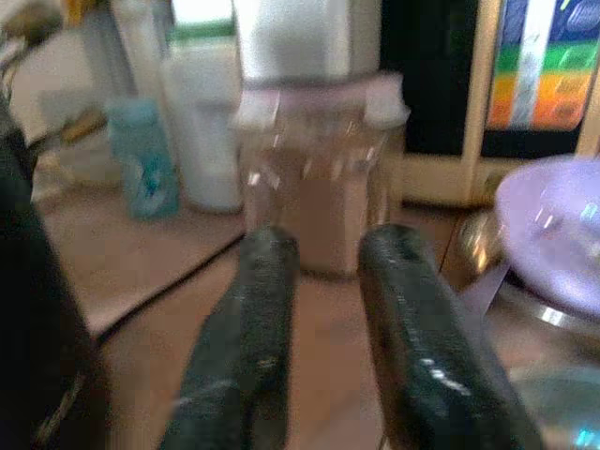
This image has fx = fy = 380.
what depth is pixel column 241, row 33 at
0.254 m
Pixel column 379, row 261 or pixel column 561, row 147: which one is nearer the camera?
pixel column 379, row 261
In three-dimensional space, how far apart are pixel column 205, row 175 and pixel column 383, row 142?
0.236 m
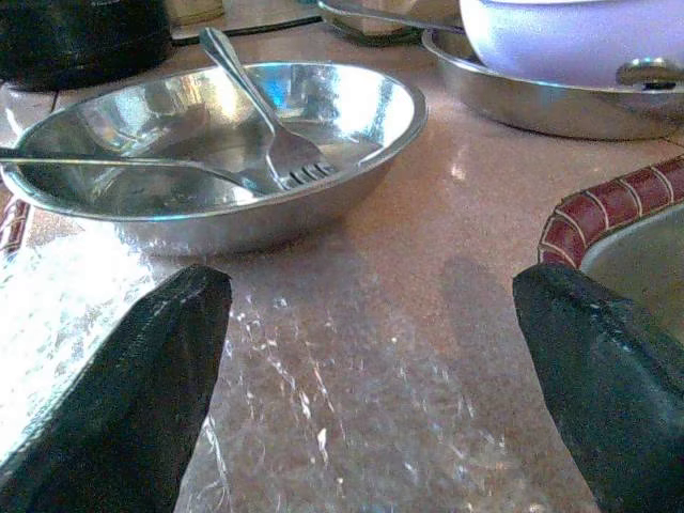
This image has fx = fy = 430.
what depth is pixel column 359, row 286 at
0.142 m
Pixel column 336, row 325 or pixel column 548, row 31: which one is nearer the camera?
pixel column 336, row 325
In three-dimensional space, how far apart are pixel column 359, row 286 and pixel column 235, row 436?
0.060 m
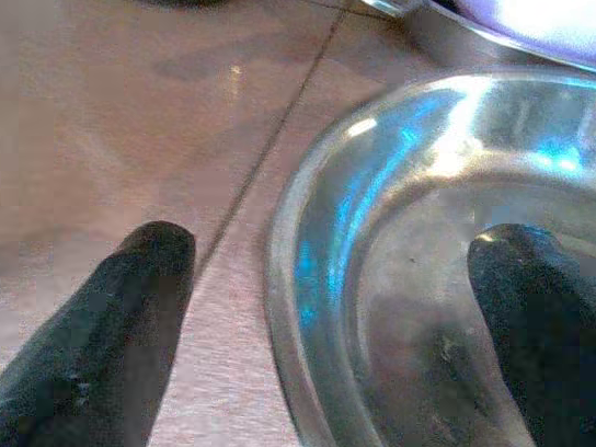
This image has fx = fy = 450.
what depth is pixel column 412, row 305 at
0.126 m
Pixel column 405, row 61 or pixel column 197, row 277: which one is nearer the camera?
pixel column 197, row 277
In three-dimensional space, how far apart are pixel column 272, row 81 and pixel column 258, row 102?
0.017 m
